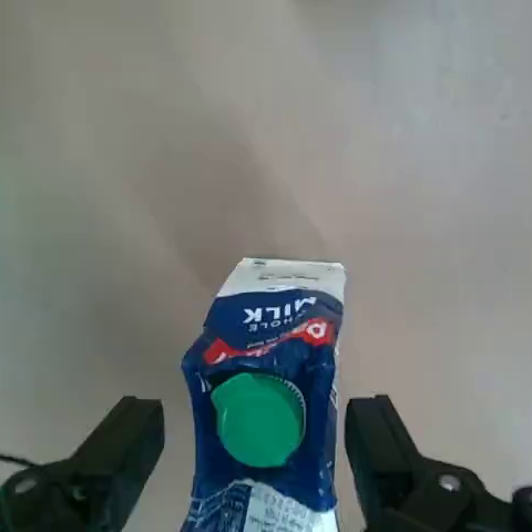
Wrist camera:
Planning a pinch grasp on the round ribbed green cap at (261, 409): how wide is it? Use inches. About 1.2 inches, judging by the image.
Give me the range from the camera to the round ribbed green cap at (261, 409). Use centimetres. The camera is 15.1 centimetres from the round ribbed green cap at (261, 409).
